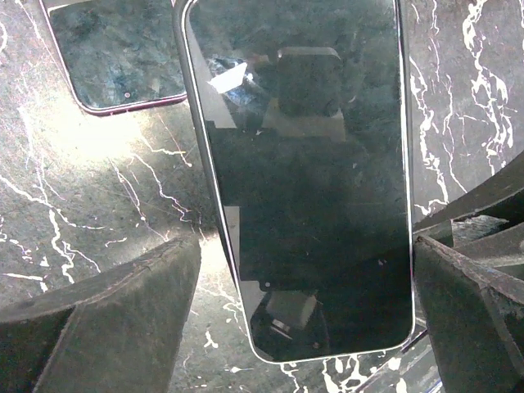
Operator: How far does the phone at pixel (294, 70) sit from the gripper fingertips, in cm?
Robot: 7.1 cm.
